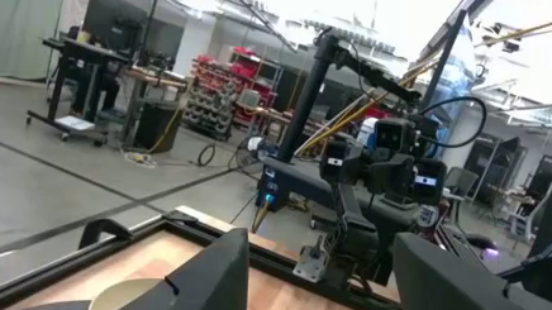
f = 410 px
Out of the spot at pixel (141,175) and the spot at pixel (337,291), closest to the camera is the spot at pixel (337,291).
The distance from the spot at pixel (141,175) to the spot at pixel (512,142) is 3.45 m.
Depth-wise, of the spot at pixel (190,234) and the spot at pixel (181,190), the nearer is the spot at pixel (190,234).
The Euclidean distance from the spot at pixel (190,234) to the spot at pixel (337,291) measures 0.26 m.
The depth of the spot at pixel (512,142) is 3.94 m.
